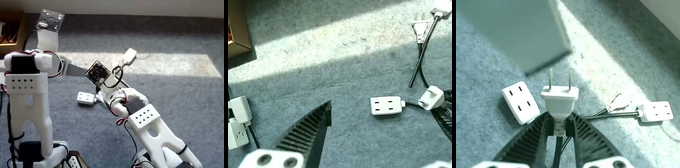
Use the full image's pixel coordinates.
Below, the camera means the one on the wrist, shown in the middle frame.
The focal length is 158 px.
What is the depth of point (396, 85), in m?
0.272
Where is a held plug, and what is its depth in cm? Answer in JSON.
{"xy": [430, 98], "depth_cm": 14.9}
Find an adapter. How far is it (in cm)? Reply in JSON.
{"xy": [237, 122], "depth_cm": 29.6}
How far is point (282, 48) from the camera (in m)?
0.310
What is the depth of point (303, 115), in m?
0.298
